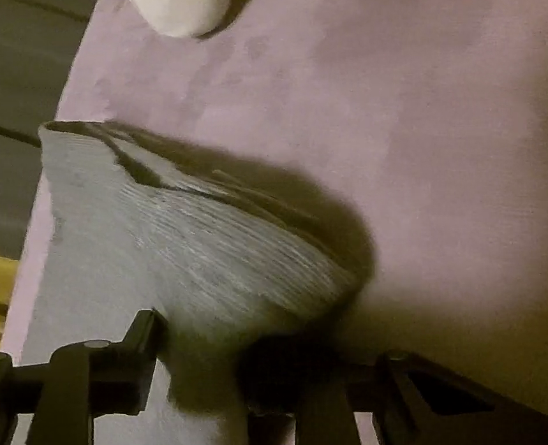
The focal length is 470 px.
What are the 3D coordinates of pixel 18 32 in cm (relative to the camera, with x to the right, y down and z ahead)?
(-65.3, -50.6, 103.7)

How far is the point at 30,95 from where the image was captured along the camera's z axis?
109.1 cm

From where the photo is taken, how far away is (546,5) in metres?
0.094

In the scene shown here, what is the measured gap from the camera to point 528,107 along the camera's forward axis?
0.317ft

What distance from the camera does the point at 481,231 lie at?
0.102 m

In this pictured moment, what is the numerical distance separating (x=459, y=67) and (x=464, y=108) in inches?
0.48

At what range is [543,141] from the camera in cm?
9.3

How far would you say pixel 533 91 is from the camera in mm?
96

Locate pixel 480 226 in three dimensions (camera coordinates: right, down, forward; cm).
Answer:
(4.8, 0.1, 10.2)

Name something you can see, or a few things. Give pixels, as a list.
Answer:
- bunched cuff (187, 227)

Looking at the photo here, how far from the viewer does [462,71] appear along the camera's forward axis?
112mm

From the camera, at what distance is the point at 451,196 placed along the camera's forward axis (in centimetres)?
10.9
